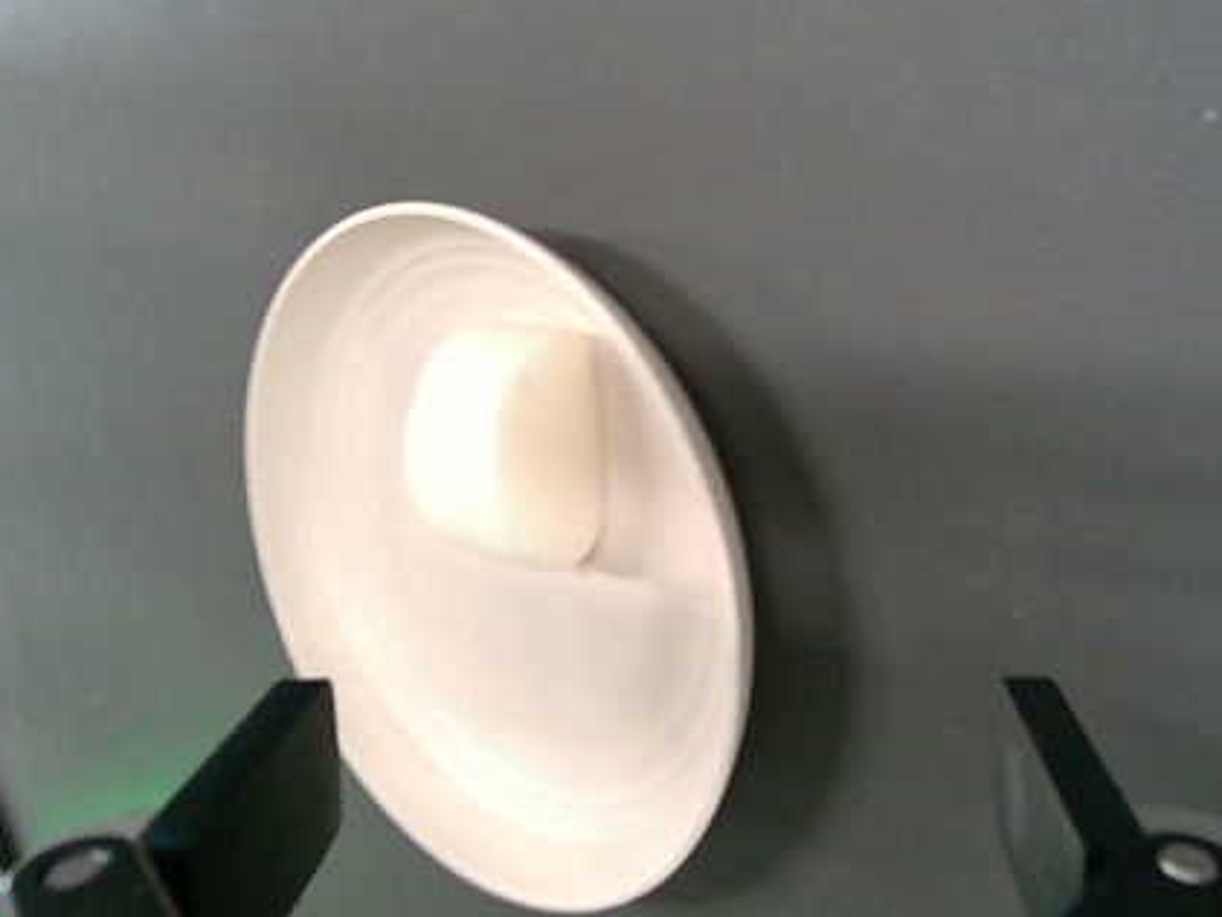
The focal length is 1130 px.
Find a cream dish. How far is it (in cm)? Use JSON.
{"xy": [564, 750], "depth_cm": 32.0}
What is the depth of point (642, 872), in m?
0.281
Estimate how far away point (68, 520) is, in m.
0.506
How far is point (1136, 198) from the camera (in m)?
0.211
